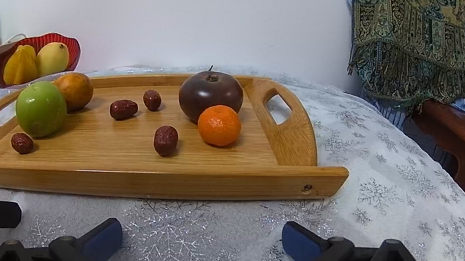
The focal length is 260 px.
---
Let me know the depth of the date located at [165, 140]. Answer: Maybe 20.1cm.
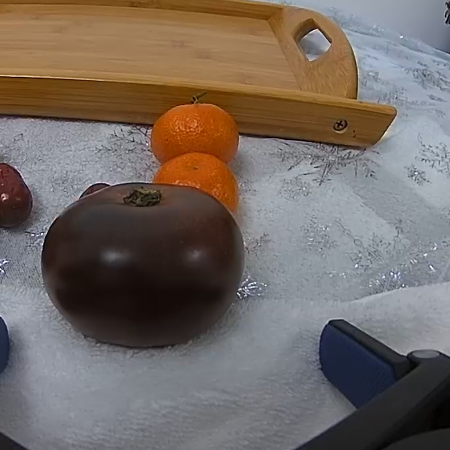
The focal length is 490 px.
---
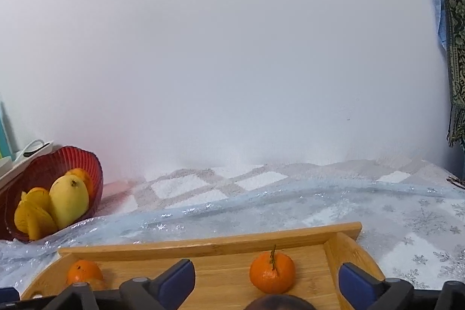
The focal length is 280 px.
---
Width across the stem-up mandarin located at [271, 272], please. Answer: 4.2cm wide.
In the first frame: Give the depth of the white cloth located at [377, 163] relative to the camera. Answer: It's roughly 23.0cm from the lens.
